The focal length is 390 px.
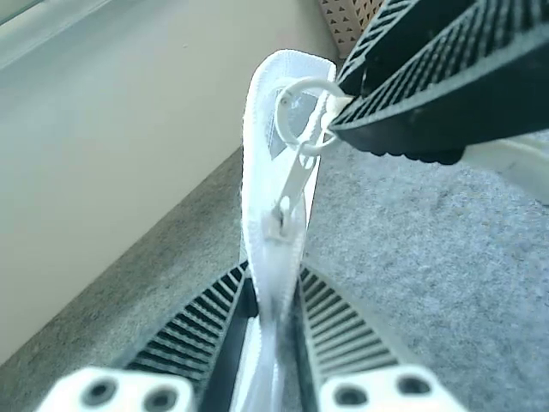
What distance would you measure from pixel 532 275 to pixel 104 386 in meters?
0.255

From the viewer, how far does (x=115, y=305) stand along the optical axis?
419 millimetres

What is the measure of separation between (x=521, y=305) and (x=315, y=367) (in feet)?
0.668

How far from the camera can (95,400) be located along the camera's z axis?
0.074 meters

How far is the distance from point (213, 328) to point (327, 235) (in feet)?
0.844

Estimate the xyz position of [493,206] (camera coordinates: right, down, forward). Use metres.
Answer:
(0.164, 0.000, 0.292)

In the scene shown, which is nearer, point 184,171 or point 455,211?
point 455,211

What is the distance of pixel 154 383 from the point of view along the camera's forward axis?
0.078 metres

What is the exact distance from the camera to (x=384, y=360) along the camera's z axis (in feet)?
0.282

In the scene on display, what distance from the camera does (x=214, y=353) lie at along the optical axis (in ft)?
0.300

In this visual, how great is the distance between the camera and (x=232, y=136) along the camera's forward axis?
56.0cm

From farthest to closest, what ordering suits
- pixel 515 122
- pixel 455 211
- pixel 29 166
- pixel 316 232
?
pixel 29 166
pixel 316 232
pixel 455 211
pixel 515 122

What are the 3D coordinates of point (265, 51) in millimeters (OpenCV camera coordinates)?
(-14, -224, 565)

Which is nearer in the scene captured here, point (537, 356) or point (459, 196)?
point (537, 356)

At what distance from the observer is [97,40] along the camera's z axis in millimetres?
427

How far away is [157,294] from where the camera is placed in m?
0.399

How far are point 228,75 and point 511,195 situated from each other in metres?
0.386

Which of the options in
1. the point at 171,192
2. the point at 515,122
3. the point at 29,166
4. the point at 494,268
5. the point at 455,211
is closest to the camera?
the point at 515,122

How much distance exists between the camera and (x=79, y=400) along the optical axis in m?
0.074

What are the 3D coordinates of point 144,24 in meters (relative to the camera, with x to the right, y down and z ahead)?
(-0.153, -0.212, 0.455)

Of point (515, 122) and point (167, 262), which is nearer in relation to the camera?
point (515, 122)

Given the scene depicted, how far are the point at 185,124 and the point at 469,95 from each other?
0.483 m
